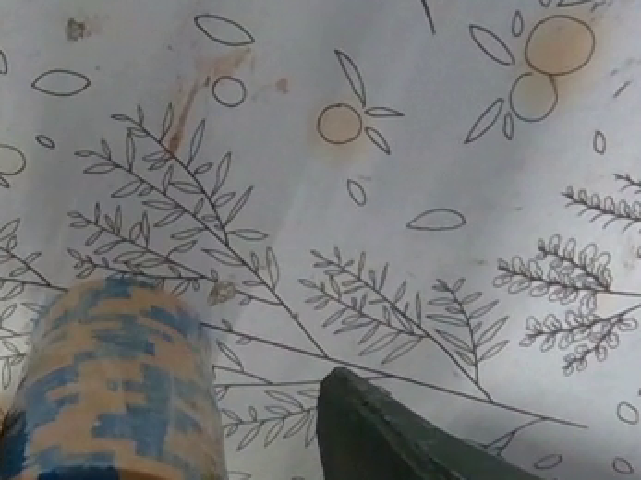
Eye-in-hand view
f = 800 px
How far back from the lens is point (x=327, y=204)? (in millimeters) ~166 millimeters
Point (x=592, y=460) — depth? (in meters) ~0.202 meters
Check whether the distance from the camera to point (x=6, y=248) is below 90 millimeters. No
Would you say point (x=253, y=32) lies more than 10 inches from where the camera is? No
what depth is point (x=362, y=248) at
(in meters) ~0.171 meters
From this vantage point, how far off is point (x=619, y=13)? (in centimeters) ~16.2 centimeters
